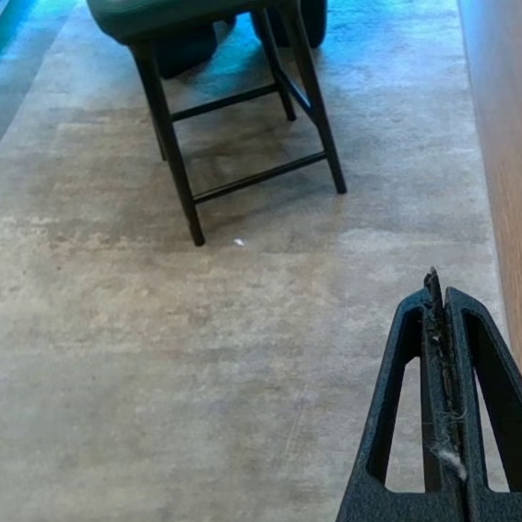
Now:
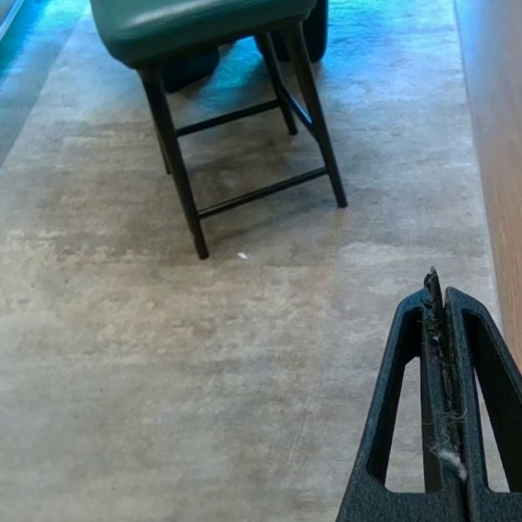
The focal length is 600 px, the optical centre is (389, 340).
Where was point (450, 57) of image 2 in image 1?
[452, 43]
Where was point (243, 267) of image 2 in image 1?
[239, 254]
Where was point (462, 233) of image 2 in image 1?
[464, 220]
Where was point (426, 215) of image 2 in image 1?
[427, 201]
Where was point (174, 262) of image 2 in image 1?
[169, 249]
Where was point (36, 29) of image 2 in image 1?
[30, 15]
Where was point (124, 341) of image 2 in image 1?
[118, 329]
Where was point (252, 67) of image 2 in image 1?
[250, 53]
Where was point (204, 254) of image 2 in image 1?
[200, 240]
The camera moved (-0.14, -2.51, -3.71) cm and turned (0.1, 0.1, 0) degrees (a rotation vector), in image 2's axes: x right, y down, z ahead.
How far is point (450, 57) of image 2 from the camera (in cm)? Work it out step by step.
Same point in image 1: (452, 43)
Lens distortion: small
Without the rotation = (452, 43) rotated by (-0.1, -0.1, 0) degrees = (451, 44)
Shift in y = 44 - 57 = -13 px
Pixels from centre = 44 - 340 = -296 px
Depth = (focal length * move down - pixels from centre * move ahead) / shift = (600 * (-2.51) - (-296) * (-3.71)) / (-13) = (-1506 - 1098.16) / (-13) = -2604.16 / (-13) = 200.3 cm
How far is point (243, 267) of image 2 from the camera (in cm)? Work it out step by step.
Same point in image 1: (239, 254)
Lens distortion: small
Without the rotation = (239, 254) rotated by (-0.1, -0.1, 0) degrees = (238, 255)
Shift in y = 255 - 267 = -12 px
Pixels from centre = 255 - 340 = -85 px
Depth = (focal length * move down - pixels from centre * move ahead) / shift = (600 * (-2.51) - (-85) * (-3.71)) / (-12) = (-1506 - 315.35) / (-12) = -1821.35 / (-12) = 151.8 cm
